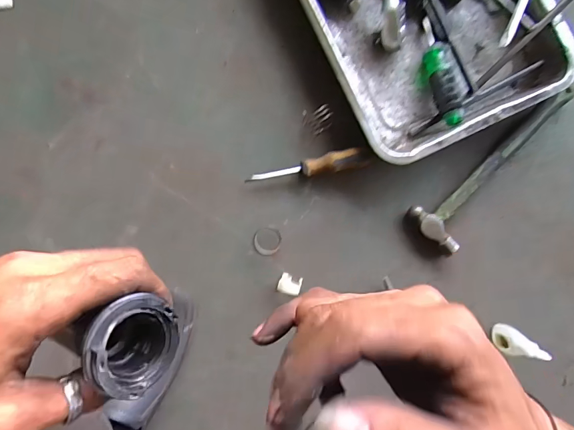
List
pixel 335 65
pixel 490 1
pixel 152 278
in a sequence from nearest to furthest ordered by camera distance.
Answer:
pixel 152 278
pixel 335 65
pixel 490 1

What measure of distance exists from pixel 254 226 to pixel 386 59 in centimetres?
27.8

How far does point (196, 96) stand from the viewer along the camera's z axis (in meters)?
0.472

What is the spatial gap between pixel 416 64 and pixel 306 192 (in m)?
0.225

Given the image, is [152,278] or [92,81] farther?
[92,81]

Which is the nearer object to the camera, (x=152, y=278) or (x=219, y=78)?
(x=152, y=278)

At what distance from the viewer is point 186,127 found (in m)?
0.473

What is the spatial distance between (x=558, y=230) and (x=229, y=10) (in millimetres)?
519

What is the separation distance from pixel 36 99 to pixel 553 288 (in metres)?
0.716

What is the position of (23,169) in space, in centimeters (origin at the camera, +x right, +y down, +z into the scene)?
(-32.0, -5.5, 45.8)

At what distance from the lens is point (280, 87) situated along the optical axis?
1.571 ft

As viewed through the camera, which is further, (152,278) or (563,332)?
(563,332)

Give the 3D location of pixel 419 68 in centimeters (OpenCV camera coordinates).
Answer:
(17.4, -19.3, 49.5)

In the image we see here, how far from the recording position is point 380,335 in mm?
135

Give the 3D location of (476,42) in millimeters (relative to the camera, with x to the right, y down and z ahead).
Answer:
(251, -228, 497)

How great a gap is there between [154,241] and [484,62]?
49.1 centimetres

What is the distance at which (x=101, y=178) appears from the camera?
462mm

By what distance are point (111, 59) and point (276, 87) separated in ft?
0.677

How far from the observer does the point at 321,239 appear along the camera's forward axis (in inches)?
18.88

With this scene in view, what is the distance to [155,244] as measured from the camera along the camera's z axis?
469mm

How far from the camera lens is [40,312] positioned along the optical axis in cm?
14.8

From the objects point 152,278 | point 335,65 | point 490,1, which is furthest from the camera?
point 490,1

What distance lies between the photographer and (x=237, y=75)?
1.560 ft
